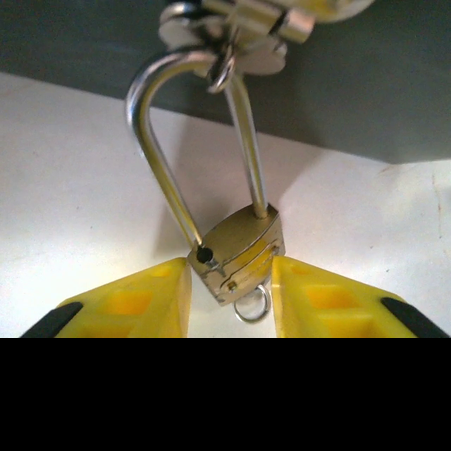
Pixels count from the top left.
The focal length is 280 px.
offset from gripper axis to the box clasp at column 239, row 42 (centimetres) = 0 to the right, 7 up
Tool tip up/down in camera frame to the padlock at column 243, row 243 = up
